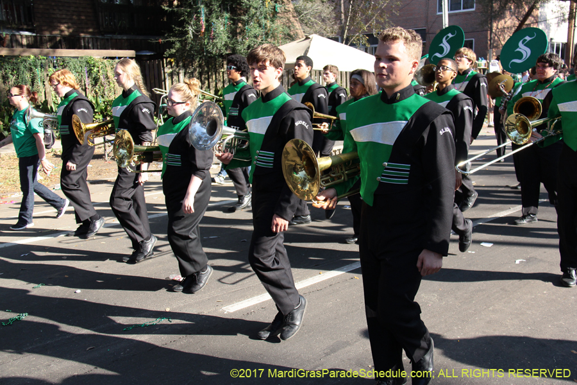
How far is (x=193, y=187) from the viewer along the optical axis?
4156mm

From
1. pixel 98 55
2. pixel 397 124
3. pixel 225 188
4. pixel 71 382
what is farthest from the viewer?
pixel 98 55

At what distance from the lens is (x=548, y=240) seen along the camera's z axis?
5777mm

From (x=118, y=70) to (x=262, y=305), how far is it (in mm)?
3061

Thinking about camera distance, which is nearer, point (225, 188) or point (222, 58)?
point (225, 188)

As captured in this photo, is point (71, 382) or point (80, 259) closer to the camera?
point (71, 382)

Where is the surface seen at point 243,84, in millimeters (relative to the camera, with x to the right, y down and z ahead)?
(-750, -1794, 7973)

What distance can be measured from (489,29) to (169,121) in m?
30.4

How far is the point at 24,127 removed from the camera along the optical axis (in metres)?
6.66

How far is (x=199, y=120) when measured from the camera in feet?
12.9

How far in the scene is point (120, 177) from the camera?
5.40 metres

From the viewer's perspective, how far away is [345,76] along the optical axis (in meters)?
18.4

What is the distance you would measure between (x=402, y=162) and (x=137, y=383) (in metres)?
2.18

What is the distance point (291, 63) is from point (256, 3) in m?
4.90

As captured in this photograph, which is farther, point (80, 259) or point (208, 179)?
point (80, 259)

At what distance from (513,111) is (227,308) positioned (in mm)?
4083

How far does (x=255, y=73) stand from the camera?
3576 millimetres

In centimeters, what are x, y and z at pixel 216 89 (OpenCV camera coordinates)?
(-267, -380, 1775)

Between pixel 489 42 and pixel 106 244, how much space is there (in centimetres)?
2982

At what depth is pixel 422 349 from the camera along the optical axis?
268 centimetres

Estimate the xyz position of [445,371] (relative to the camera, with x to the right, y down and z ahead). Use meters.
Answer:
(1.03, 1.17, 3.16)

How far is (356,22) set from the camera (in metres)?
20.3

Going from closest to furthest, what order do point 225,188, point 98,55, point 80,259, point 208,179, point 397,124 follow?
point 397,124
point 208,179
point 80,259
point 225,188
point 98,55
